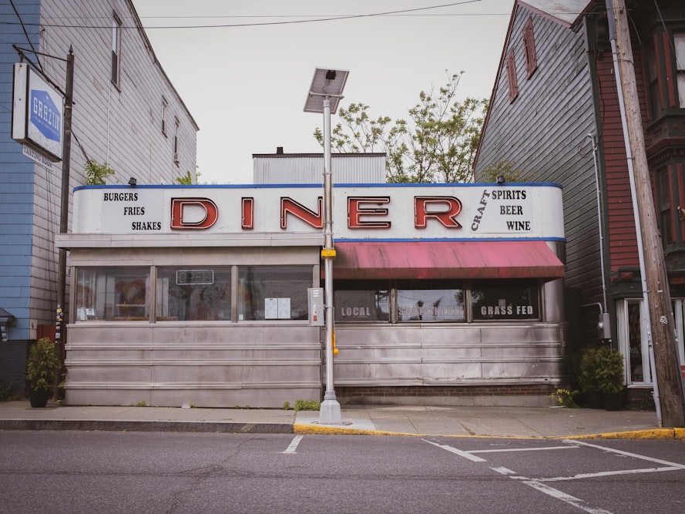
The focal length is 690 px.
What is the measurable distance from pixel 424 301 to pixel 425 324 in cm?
50

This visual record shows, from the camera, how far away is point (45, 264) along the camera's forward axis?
50.2ft

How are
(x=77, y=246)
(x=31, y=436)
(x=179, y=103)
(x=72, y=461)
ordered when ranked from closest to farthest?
(x=72, y=461), (x=31, y=436), (x=77, y=246), (x=179, y=103)

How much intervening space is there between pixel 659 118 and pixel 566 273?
4.48 m

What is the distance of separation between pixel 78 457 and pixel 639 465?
249 inches

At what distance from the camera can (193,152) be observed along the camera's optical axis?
31667 millimetres

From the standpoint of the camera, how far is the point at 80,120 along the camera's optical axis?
17.5 meters

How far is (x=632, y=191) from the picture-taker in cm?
1188

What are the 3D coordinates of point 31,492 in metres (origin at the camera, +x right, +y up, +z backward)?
(-2.68, -2.03, -5.93)

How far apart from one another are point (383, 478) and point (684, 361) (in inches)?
401

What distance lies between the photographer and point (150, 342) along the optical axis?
44.4ft

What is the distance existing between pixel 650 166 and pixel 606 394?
5.00 meters

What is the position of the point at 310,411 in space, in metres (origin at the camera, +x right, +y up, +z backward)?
(-0.60, -2.88, -12.85)

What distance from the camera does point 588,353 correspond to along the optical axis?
1404 centimetres

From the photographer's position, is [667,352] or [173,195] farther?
[173,195]

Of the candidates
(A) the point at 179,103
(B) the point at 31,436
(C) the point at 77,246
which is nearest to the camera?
(B) the point at 31,436

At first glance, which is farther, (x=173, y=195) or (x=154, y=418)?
(x=173, y=195)

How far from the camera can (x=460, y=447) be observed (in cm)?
934

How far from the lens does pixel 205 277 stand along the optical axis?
13.8 meters

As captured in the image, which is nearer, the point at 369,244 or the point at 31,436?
the point at 31,436

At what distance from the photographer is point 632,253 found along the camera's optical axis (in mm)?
14750

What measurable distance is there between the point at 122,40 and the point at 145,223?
9367 millimetres

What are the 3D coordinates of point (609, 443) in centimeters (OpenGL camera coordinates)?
(388, -272, -1013)
